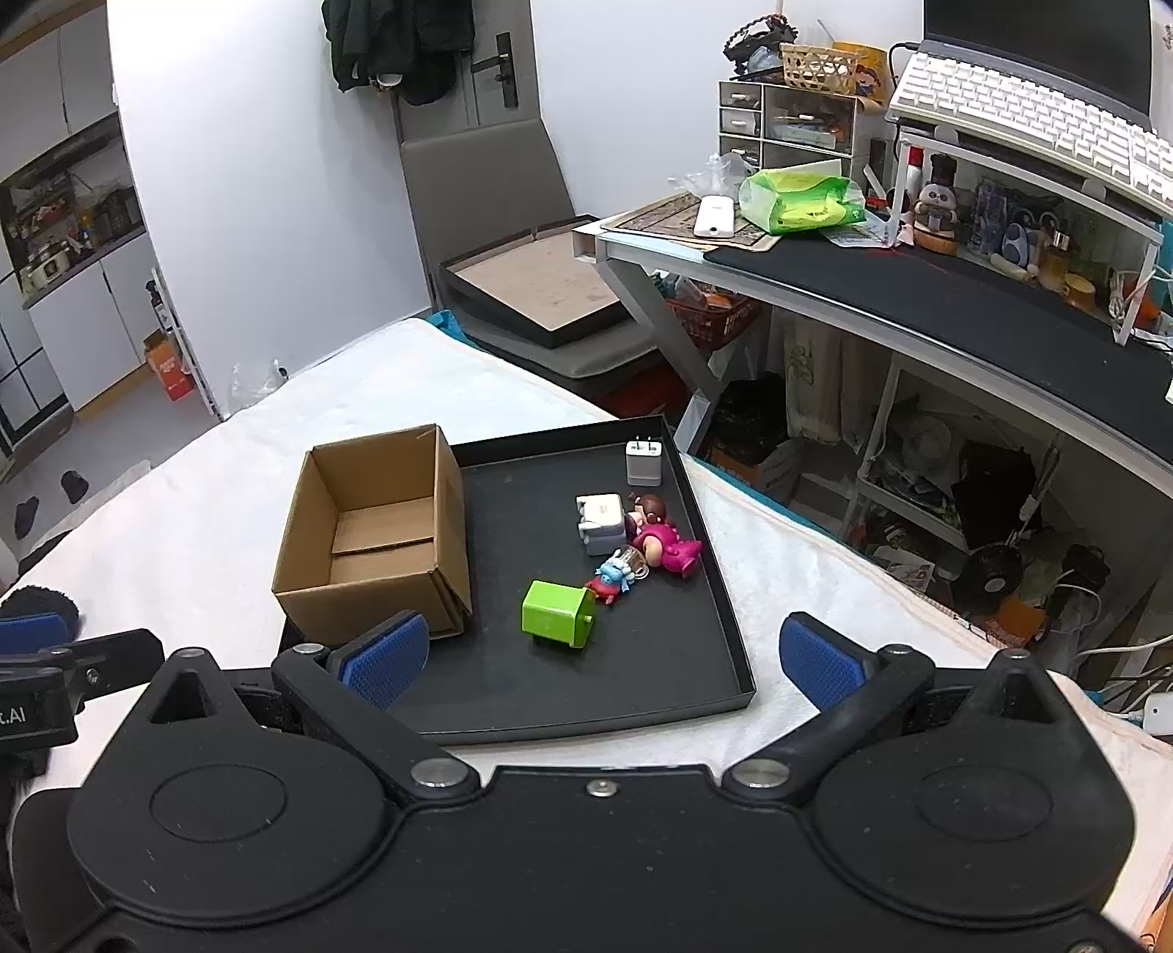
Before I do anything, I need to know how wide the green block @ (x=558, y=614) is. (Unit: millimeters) 61 millimeters
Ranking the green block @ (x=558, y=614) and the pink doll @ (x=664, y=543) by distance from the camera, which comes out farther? the pink doll
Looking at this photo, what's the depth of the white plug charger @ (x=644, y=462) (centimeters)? 57.2 centimeters
